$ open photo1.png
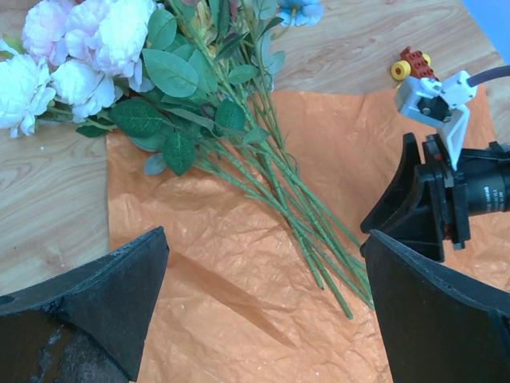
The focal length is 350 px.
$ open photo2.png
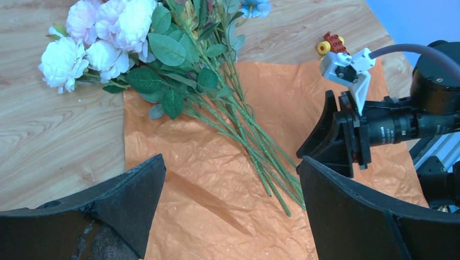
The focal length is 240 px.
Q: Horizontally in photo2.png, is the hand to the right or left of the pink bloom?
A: right
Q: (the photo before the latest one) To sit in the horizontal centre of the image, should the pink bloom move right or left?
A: right
